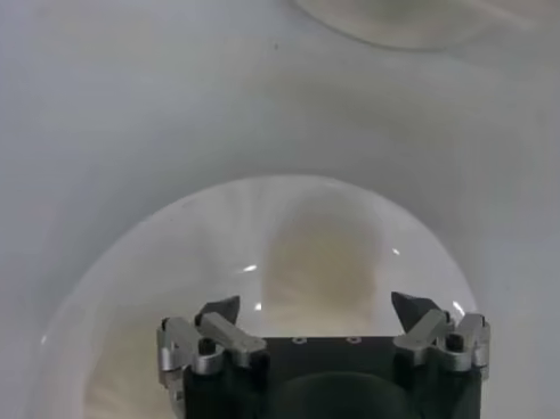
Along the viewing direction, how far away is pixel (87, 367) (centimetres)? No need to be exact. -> Roughly 24 centimetres from the viewpoint.
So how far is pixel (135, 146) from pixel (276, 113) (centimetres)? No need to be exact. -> Roughly 10 centimetres in a straight line.
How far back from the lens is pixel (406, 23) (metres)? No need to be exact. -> About 0.29 metres from the camera.
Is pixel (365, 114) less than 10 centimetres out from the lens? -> No
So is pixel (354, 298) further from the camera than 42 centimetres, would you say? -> No
